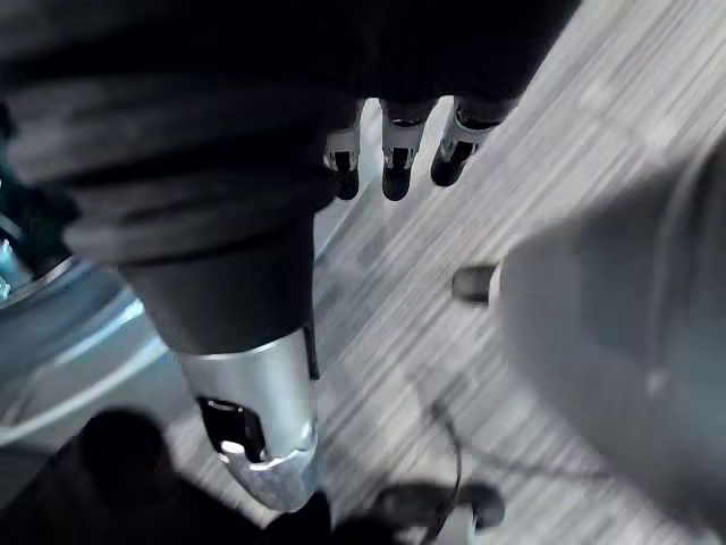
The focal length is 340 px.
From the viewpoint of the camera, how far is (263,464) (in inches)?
2.89

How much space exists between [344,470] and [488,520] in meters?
0.217

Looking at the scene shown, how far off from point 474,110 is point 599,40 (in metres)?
0.727

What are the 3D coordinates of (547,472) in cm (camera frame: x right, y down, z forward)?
(28.2, 27.2, 49.6)

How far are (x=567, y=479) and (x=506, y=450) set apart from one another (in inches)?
3.59

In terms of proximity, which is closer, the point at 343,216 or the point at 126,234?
the point at 126,234

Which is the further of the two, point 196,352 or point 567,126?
point 567,126

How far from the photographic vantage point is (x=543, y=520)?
487mm

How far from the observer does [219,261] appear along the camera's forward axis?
0.051 meters

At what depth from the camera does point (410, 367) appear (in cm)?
54.4

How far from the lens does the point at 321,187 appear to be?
0.186 ft

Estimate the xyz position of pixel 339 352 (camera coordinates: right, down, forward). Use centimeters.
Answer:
(-2.3, 11.1, 56.9)

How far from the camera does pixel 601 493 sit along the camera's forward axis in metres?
0.483

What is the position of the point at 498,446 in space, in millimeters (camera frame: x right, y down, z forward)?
(216, 240, 509)

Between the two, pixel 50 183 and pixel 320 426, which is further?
pixel 320 426

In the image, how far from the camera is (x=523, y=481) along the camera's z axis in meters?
0.498

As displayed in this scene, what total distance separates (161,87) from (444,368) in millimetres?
544

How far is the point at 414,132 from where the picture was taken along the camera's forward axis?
0.136 meters

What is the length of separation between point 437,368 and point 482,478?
170 millimetres

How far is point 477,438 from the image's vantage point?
0.514 meters

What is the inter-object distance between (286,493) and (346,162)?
10.1cm
